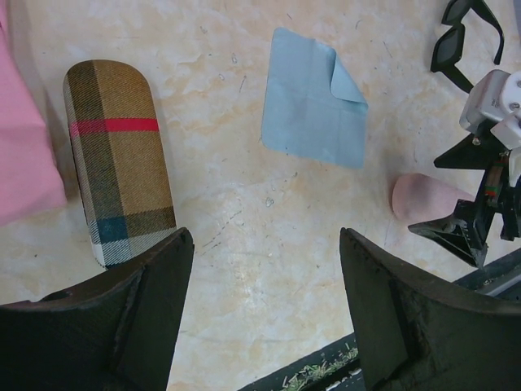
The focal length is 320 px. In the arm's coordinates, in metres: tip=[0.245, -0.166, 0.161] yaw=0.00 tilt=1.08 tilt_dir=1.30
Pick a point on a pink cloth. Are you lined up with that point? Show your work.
Pink cloth: pixel (31, 185)
Going straight down, the gripper lands at: (192, 239)
Offset right in the image: about -0.116 m
Offset up in the image: about 0.034 m
Image right, in the arm's axes = (cos(yaw), sin(yaw)) = (cos(0.00), sin(0.00)) = (1.000, 0.000)
Image up, in the arm's axes = (-sin(yaw), cos(yaw)) = (0.000, 1.000)
Move = offset right * image right + offset up * image up = -0.116 * (1.000, 0.000) + 0.034 * (0.000, 1.000) = (-0.116, 0.034) m
Goal = tip + move = (0.245, -0.166) + (-0.116, 0.034) = (0.129, -0.132) m
Distance to move = sqrt((-0.116)^2 + 0.034^2) = 0.121 m
Lined up (within 0.02 m)? 0.121 >= 0.02, so no
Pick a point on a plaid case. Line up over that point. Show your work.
Plaid case: pixel (111, 113)
Going straight down, the gripper lands at: (192, 239)
Offset right in the image: about -0.072 m
Offset up in the image: about 0.087 m
Image right, in the arm's axes = (cos(yaw), sin(yaw)) = (cos(0.00), sin(0.00)) = (1.000, 0.000)
Image up, in the arm's axes = (-sin(yaw), cos(yaw)) = (0.000, 1.000)
Move = offset right * image right + offset up * image up = -0.072 * (1.000, 0.000) + 0.087 * (0.000, 1.000) = (-0.072, 0.087) m
Goal = tip + move = (0.245, -0.166) + (-0.072, 0.087) = (0.173, -0.079) m
Distance to move = sqrt((-0.072)^2 + 0.087^2) = 0.113 m
Lined up before the move (within 0.02 m)? 0.113 >= 0.02, so no
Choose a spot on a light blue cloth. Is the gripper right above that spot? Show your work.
Light blue cloth: pixel (315, 106)
Going straight down, the gripper lands at: (192, 239)
Offset right in the image: about 0.131 m
Offset up in the image: about 0.148 m
Image right, in the arm's axes = (cos(yaw), sin(yaw)) = (cos(0.00), sin(0.00)) = (1.000, 0.000)
Image up, in the arm's axes = (-sin(yaw), cos(yaw)) = (0.000, 1.000)
Move = offset right * image right + offset up * image up = 0.131 * (1.000, 0.000) + 0.148 * (0.000, 1.000) = (0.131, 0.148) m
Goal = tip + move = (0.245, -0.166) + (0.131, 0.148) = (0.376, -0.018) m
Distance to move = sqrt(0.131^2 + 0.148^2) = 0.198 m
Lined up (within 0.02 m)? 0.198 >= 0.02, so no
